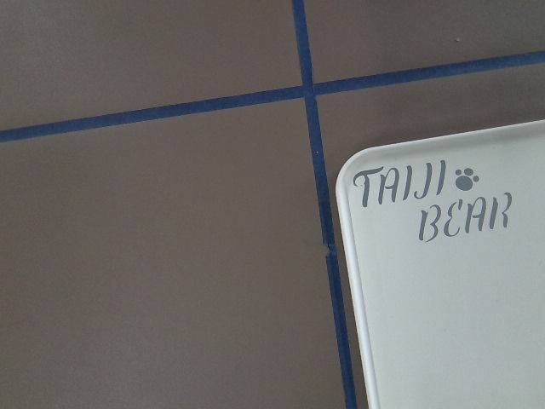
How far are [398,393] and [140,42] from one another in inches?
14.71

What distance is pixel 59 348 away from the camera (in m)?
0.353

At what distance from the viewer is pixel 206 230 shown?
13.51 inches

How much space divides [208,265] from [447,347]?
218mm

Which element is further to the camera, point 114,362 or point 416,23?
point 114,362

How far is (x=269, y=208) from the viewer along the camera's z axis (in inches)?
13.40

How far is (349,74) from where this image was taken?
0.332 meters

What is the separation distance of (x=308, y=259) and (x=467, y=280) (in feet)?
0.446

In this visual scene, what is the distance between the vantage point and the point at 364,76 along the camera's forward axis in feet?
1.089

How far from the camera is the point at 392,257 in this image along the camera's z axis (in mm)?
338

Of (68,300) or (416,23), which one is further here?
(68,300)

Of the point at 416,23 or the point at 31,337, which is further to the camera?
the point at 31,337

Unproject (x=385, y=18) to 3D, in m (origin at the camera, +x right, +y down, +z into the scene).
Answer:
(0.093, -0.156, 0.328)

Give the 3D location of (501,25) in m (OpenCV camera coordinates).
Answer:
(0.189, -0.150, 0.327)

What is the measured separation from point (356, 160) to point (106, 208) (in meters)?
0.218

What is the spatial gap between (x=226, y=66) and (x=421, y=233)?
8.51 inches

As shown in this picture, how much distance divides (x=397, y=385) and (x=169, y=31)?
360mm

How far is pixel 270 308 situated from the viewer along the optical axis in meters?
0.345

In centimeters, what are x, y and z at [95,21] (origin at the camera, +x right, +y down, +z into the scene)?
(-15.0, -15.7, 33.4)

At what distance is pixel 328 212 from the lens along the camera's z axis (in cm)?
33.9

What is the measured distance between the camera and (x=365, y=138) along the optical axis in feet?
1.098
